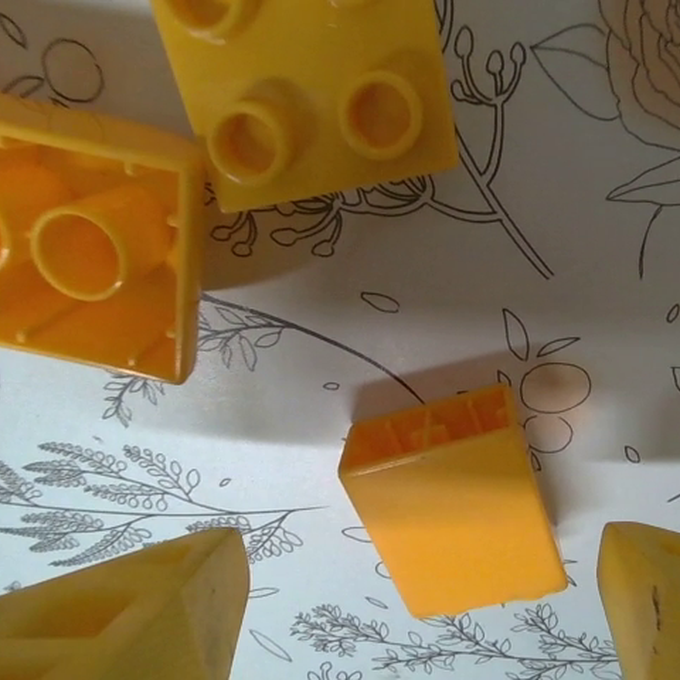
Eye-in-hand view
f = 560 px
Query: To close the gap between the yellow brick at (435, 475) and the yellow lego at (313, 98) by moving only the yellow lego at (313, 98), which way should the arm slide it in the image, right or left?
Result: right
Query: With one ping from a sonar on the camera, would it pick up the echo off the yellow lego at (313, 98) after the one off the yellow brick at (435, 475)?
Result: no
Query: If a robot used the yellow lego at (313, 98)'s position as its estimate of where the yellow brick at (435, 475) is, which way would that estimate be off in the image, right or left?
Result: left
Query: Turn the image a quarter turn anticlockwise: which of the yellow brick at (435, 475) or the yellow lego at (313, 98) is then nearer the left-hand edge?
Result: the yellow lego
